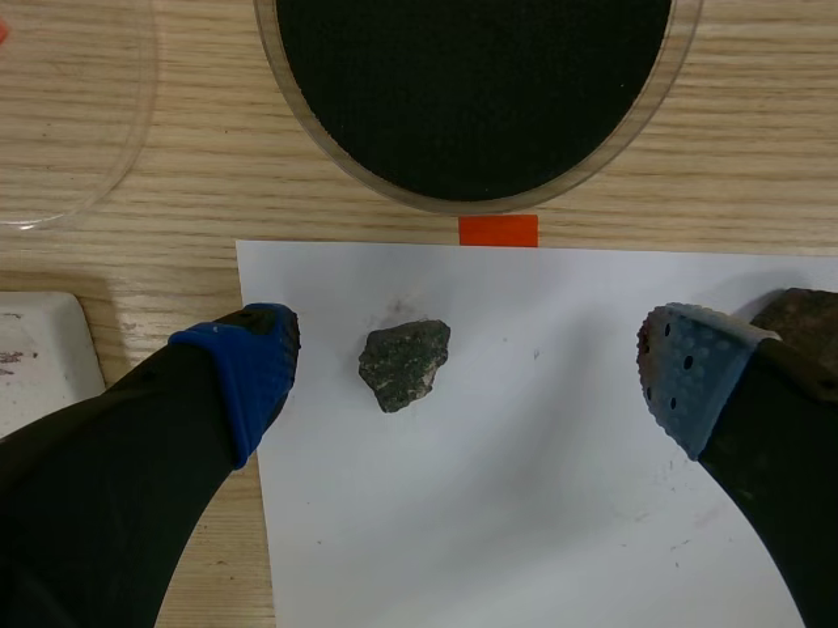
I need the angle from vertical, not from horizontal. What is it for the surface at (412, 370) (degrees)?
73°.

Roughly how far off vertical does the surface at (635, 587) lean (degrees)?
89°.

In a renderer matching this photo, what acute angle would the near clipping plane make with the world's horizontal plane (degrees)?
21°.

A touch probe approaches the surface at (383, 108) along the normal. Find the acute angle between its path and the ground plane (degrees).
88°.

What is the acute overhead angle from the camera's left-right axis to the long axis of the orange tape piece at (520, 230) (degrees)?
0°.

